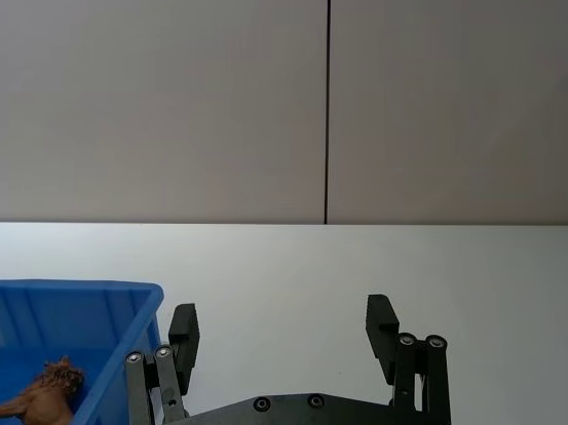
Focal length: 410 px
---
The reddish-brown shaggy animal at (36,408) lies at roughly 11.1in from the camera.
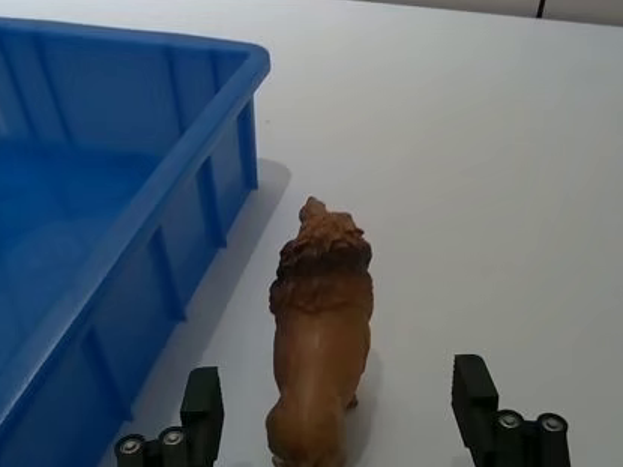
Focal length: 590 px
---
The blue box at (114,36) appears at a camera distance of 11.6in.
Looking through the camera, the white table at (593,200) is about 12.0in away.
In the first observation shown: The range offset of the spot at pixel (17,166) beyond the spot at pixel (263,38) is 3.8in.
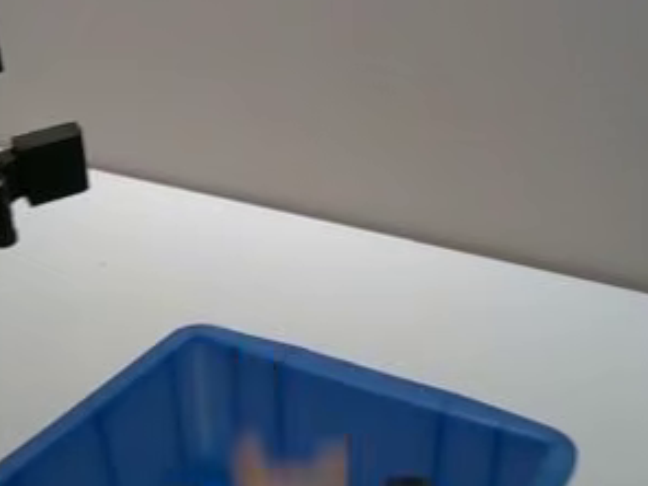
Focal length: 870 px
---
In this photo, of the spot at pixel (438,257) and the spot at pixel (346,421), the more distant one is the spot at pixel (438,257).
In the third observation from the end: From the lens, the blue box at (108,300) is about 13.6in away.
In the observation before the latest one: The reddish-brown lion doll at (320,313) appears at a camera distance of 7.1in.
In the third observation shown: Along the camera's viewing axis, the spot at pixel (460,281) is 22.6in out.
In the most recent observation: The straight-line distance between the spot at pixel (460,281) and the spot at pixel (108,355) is 9.2in.
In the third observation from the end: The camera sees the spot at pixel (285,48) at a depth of 20.1in.
